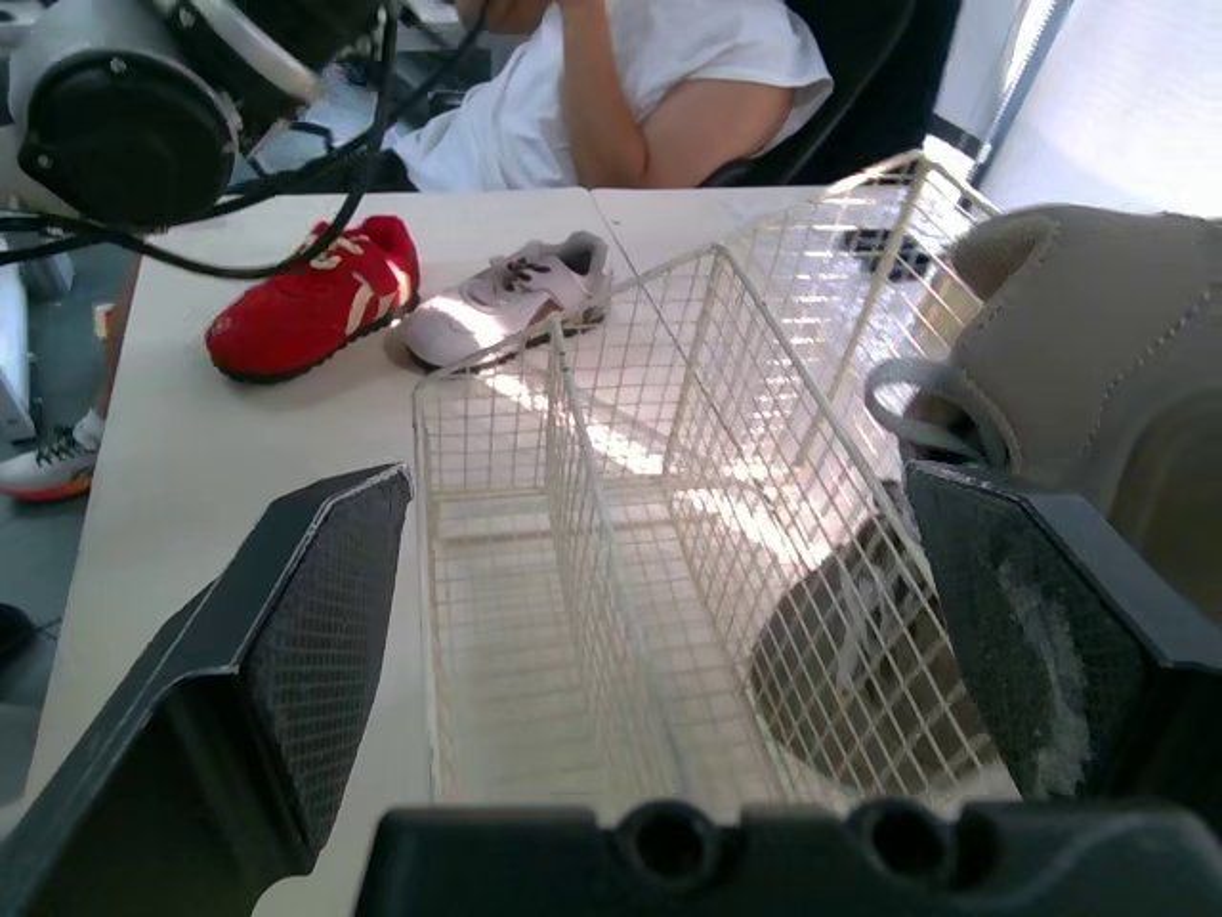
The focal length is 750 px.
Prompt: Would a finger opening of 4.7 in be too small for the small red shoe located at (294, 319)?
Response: No.

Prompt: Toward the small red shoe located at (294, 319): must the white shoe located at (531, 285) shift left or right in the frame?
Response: Left.

